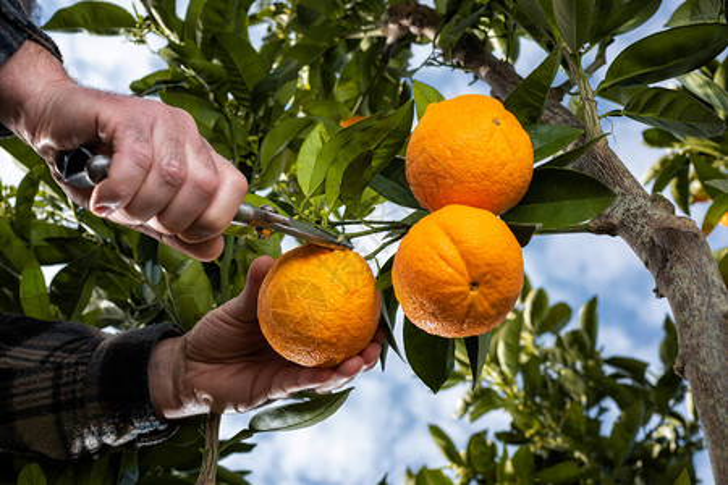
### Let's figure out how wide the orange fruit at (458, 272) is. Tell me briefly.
Side to side, the width of the orange fruit at (458, 272) is about 78 millimetres.

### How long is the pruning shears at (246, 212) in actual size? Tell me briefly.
The object referred to as the pruning shears at (246, 212) is roughly 189 millimetres long.

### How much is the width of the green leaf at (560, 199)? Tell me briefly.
In reality, the green leaf at (560, 199) is 36 millimetres wide.

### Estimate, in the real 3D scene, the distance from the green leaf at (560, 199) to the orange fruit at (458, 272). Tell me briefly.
distance from the green leaf at (560, 199) to the orange fruit at (458, 272) is roughly 89 millimetres

